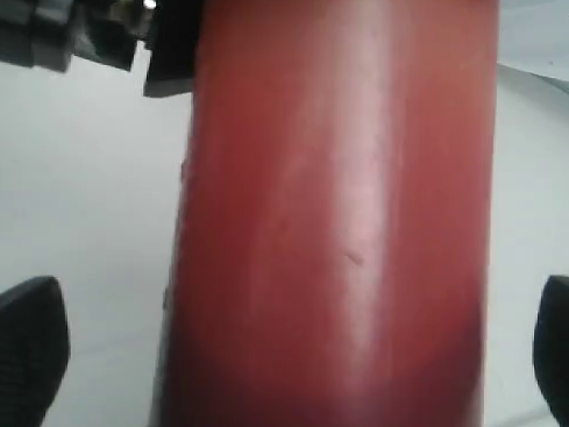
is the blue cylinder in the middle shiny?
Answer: it's red, not blue, and yes, shiny
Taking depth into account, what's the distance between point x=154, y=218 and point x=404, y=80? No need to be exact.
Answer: 386 mm.
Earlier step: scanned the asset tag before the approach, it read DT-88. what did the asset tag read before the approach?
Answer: DT-88
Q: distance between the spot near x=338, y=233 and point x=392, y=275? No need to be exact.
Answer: 11 mm.
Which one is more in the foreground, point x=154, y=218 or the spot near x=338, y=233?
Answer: The spot near x=338, y=233.
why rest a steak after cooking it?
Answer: Resting lets the juices settle back into the meat so fewer run out when you cut it.
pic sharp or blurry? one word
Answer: blurry
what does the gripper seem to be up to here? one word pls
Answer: grasping
